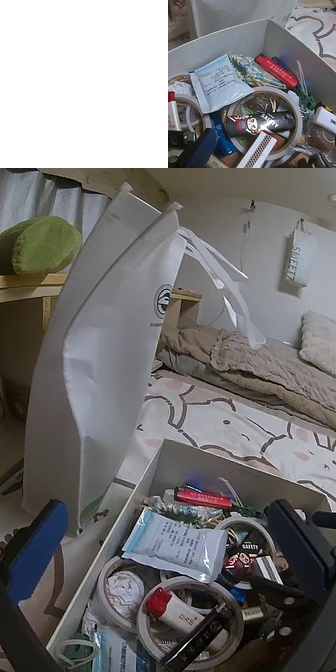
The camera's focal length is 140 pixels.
Report the depth value at the point at <258, 117>.

approximately 15.5 centimetres

Report the depth value at the tape roll at pixel <297, 114>.

approximately 16.2 centimetres

Report the depth value at the point at <267, 48>.

approximately 26.4 centimetres

Report the depth value at the point at <290, 11>.

approximately 34.8 centimetres

Report the depth value at the point at <256, 166>.

approximately 11.6 centimetres

Report the depth value at the point at <278, 126>.

approximately 15.3 centimetres

How much farther into the scene does the point at <329, 109> lie than the point at <319, 149>?

approximately 3.1 centimetres

Find the distance between the point at <278, 126> and the tape roll at pixel <297, 114>.

approximately 3.0 centimetres

